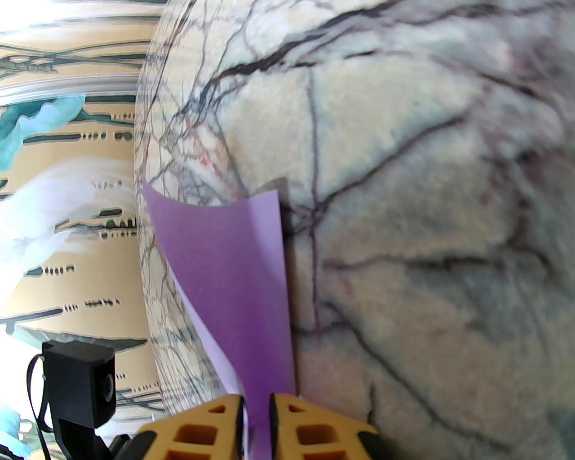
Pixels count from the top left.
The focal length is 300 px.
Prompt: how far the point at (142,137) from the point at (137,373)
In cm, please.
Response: approximately 52.8 cm

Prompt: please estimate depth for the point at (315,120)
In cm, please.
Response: approximately 8.0 cm

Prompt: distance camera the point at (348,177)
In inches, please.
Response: approximately 2.8 in

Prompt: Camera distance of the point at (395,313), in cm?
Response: approximately 6.2 cm

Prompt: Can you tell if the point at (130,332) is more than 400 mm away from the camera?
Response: yes

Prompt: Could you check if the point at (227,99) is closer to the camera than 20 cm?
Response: yes

